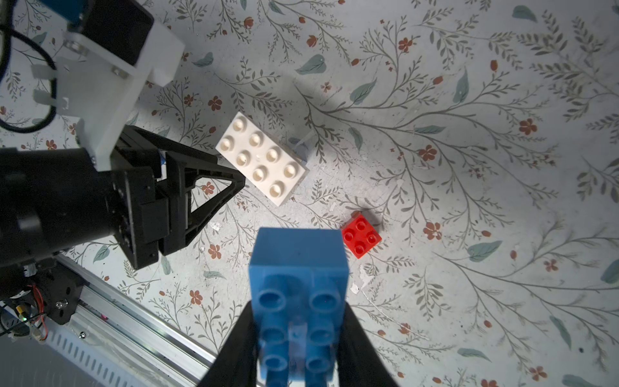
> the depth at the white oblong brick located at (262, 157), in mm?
153mm.
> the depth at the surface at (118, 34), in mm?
107mm.
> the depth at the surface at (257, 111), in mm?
252mm.
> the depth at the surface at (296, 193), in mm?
250mm.
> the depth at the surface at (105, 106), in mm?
121mm.
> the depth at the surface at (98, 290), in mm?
307mm.
